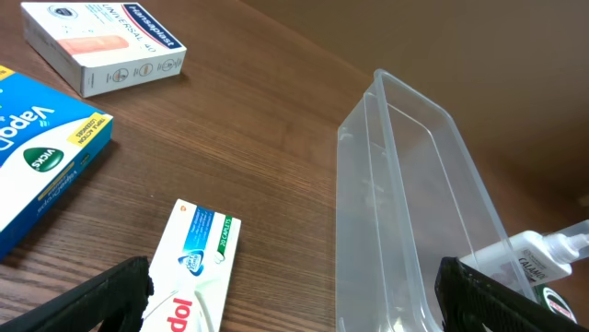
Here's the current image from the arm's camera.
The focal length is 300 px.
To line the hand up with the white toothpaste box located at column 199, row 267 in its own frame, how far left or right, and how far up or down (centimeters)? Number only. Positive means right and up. (-6.2, -7.3)
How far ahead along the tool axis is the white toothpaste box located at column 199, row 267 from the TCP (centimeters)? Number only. 7.5
